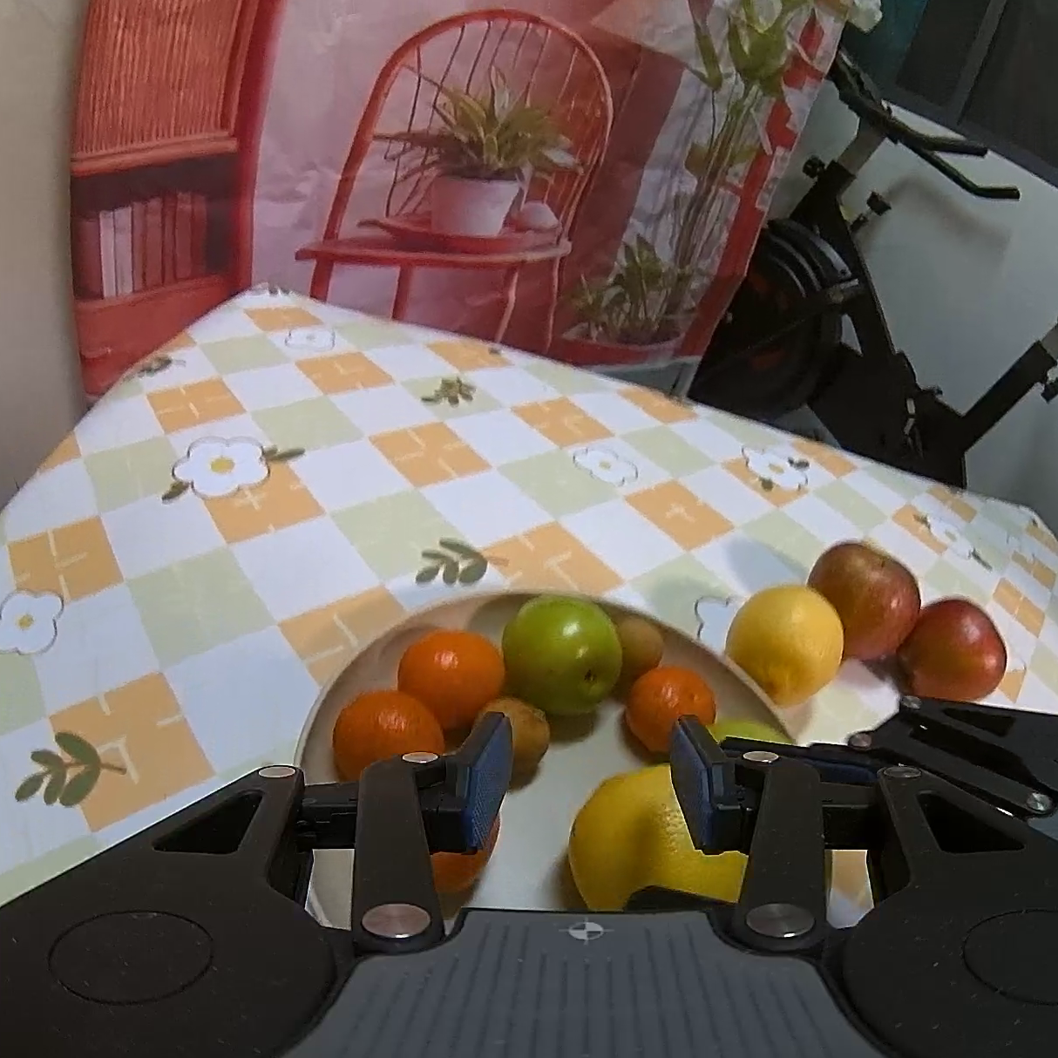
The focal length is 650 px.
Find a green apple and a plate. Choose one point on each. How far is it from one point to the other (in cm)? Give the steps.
Green apple: at (562, 654), depth ≈ 23.9 cm
Plate: at (392, 649), depth ≈ 23.8 cm
Gap in the image plane ≈ 6.4 cm
Depth gap = 23.9 − 23.8 = 0.1 cm
Straight-line distance = √(gap in the image plane² + depth gap²) = √(6.4² + 0.1²) = 6.4 cm
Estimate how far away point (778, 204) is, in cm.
126.3
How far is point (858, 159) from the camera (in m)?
1.092
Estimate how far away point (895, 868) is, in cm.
7.3
